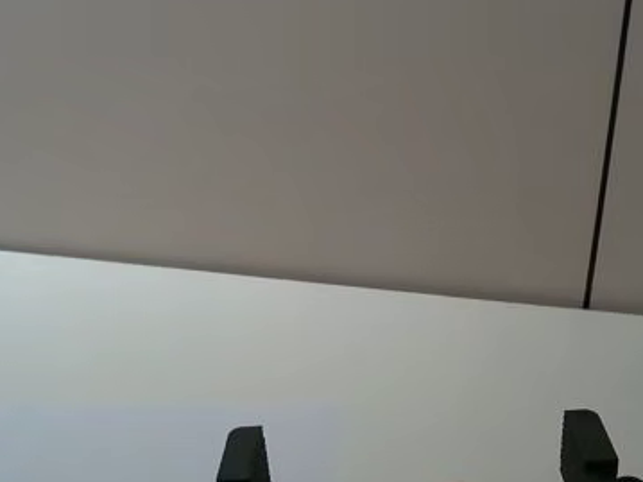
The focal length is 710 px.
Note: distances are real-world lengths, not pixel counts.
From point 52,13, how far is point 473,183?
0.318 metres

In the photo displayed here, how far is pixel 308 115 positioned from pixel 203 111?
0.259 ft

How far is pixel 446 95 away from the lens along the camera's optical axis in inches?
18.29

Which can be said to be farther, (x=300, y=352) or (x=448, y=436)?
(x=300, y=352)

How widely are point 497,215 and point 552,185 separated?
0.044 metres

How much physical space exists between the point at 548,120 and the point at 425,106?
0.270 feet

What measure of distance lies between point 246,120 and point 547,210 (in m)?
0.222

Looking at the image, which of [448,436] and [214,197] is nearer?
[448,436]

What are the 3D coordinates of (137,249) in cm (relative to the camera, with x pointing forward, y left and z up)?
(58.8, 14.7, -0.8)

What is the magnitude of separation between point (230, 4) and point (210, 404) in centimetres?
26.0

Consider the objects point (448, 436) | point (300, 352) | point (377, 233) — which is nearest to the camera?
point (448, 436)

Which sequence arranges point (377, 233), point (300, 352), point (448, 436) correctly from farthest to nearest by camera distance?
point (377, 233)
point (300, 352)
point (448, 436)

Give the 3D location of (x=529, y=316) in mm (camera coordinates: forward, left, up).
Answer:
(492, -149, -54)

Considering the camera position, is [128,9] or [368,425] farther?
[128,9]

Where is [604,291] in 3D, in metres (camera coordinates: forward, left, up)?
(0.492, -0.205, -0.036)

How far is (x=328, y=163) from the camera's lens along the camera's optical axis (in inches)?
20.09

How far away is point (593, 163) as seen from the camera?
0.456 meters

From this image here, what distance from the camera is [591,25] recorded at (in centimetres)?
42.0

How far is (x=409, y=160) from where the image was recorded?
0.492m

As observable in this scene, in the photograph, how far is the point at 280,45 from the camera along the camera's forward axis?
482 mm

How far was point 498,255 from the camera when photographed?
0.504 metres

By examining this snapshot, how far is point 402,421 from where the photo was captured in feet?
1.340

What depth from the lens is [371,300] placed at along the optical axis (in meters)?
0.522
